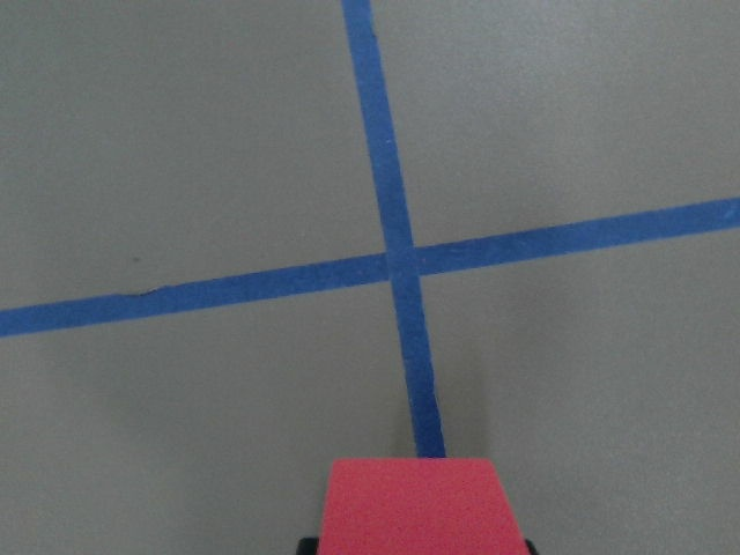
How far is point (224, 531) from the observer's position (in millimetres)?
193

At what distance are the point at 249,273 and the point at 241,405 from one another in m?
0.048

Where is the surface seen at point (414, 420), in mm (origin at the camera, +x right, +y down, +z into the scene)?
(16, 51, 187)

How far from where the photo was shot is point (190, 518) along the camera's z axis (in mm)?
194

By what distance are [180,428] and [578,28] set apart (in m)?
0.200

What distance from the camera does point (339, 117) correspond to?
19.1cm

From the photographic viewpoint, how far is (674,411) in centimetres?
18.0

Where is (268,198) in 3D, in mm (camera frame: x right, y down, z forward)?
(-37, -28, 192)

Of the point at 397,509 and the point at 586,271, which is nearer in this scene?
the point at 397,509

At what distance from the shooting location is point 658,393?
18.0 cm

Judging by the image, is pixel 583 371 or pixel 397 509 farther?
pixel 583 371

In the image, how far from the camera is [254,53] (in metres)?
0.194

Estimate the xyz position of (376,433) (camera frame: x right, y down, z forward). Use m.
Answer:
(0.002, 0.056, 0.188)

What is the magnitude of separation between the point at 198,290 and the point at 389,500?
0.101m

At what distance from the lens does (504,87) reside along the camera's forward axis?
7.31 inches

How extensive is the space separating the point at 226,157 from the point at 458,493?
0.137 meters

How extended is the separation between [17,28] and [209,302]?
0.424 ft

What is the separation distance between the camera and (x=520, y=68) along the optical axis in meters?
0.185

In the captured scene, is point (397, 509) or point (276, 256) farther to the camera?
point (276, 256)

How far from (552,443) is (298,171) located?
13.0cm

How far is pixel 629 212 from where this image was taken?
182 millimetres
